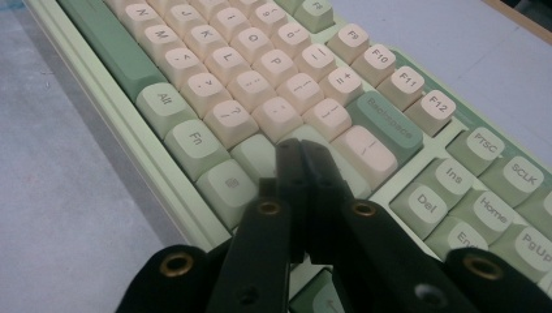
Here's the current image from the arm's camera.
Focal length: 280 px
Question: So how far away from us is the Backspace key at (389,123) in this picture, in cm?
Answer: 12.8 cm

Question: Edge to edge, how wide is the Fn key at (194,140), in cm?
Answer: 1.7 cm

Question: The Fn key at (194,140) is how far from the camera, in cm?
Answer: 11.0 cm

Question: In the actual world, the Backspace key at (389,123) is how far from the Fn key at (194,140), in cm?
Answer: 8.6 cm

